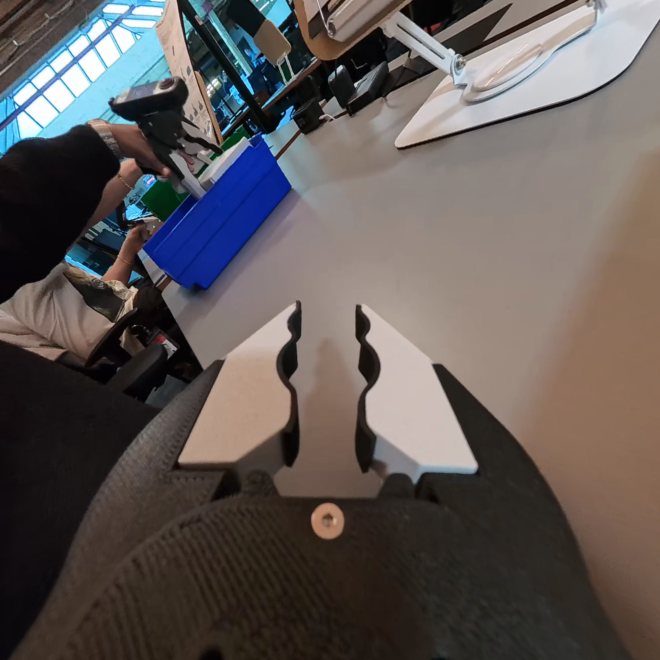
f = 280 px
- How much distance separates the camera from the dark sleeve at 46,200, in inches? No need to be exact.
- Approx. 16 in.
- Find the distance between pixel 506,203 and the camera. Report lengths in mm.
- Approx. 207 mm.
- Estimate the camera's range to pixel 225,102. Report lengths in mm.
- Approx. 4425 mm.
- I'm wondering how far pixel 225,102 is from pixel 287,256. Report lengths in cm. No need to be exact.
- Approx. 560 cm.
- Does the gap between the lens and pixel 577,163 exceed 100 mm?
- Yes.
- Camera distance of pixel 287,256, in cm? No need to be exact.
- Approx. 38 cm.
